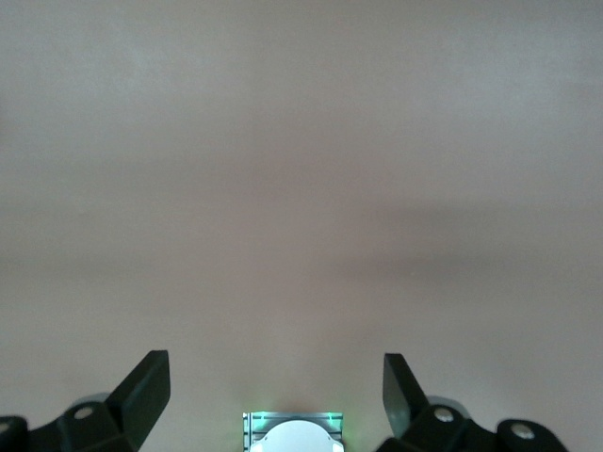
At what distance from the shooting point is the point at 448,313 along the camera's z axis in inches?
25.95

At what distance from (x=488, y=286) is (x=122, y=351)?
0.67 meters

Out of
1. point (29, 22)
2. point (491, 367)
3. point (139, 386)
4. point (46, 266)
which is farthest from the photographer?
point (491, 367)

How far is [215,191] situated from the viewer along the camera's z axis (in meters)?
0.58

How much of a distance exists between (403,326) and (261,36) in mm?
536

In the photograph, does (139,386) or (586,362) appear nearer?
(139,386)

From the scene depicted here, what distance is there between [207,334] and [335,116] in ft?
1.43

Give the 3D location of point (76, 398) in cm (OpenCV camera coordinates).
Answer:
(-43.0, 32.5, 68.4)

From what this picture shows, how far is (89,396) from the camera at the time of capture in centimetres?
68.4

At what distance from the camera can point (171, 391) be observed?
2.251ft

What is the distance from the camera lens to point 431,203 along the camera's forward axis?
0.60 meters

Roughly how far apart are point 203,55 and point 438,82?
0.35 metres

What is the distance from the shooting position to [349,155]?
57.3cm

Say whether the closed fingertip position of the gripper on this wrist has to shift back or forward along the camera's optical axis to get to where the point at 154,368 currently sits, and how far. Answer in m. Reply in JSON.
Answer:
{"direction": "back", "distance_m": 0.029}

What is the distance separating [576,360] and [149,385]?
0.84m

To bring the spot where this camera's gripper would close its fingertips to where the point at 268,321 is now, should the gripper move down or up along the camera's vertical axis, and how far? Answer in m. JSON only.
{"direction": "down", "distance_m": 0.109}

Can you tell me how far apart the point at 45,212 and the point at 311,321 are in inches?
18.76

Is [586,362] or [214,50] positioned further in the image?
[586,362]

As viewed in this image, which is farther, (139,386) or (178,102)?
(178,102)

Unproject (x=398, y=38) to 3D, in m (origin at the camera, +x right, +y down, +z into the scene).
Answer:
(0.137, -0.276, 0.528)

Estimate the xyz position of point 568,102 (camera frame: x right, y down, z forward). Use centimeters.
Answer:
(41.1, -19.5, 56.1)

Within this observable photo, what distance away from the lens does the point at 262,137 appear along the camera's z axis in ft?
1.84

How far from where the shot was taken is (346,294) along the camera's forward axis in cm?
64.2

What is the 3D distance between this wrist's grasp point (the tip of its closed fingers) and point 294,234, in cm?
44.5

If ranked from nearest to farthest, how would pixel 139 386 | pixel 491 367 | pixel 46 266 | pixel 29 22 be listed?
pixel 139 386 → pixel 29 22 → pixel 46 266 → pixel 491 367

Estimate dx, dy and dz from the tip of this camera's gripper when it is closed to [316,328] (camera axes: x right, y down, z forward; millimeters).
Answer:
(33, 122, 495)

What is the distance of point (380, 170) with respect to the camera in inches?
22.91
